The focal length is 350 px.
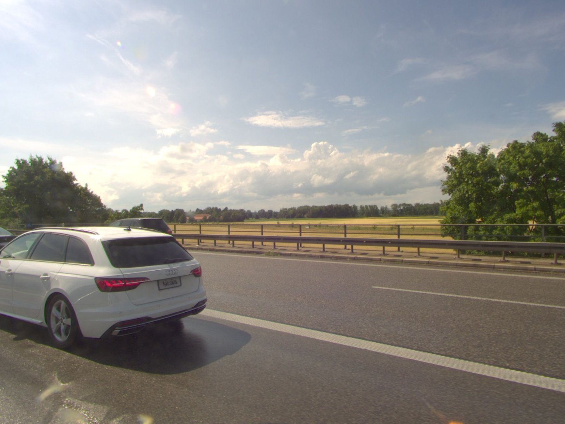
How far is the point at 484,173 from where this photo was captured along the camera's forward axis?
58.9 feet

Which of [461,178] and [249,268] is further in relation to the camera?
[461,178]

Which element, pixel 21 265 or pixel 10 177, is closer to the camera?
pixel 21 265

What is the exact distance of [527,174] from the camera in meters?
16.0

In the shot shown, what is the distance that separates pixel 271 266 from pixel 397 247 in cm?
507

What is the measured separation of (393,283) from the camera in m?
8.23

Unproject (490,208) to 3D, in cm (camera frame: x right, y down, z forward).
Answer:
(1041, -17, 1776)

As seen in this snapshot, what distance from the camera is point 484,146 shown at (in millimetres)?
18813

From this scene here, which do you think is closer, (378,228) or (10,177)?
(378,228)

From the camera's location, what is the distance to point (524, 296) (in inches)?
276

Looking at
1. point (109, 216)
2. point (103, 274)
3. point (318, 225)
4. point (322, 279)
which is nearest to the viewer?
point (103, 274)

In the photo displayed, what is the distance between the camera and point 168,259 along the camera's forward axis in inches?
167

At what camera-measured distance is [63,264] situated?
4.21 m

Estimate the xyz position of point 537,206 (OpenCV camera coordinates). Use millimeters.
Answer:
(11321, -244, 15796)

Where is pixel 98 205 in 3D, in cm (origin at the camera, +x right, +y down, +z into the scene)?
(-2379, -80, 4405)

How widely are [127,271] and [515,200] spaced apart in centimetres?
1986

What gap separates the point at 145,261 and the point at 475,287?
23.1 ft

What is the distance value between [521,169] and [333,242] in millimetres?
9690

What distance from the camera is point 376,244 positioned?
13.7 meters

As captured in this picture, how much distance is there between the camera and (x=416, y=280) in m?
8.93

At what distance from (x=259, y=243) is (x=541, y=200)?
44.5 ft

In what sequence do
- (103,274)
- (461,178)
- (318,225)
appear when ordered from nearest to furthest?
(103,274)
(318,225)
(461,178)

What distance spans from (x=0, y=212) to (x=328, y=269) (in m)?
53.3
